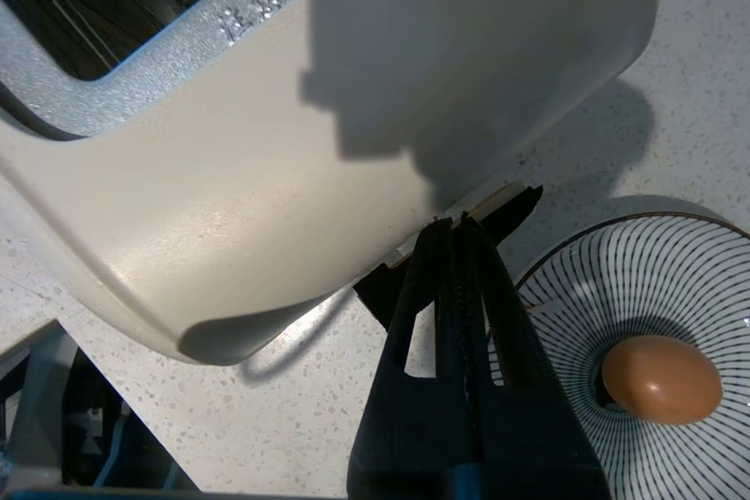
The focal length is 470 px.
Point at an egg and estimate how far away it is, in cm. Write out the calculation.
Location: (659, 374)
Endpoints: (653, 422), (670, 338)
Apparent size = sqrt((670 - 653)^2 + (422 - 338)^2) = 86 px
True size ≈ 4.0 cm
Distance = focal length * true size / apparent size = 470 * 4.0 / 86 = 21.9 cm
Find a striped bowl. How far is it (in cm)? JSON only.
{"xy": [663, 274], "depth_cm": 24.1}
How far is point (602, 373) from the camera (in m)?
0.237
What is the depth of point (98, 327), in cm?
23.9
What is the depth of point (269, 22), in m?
0.068
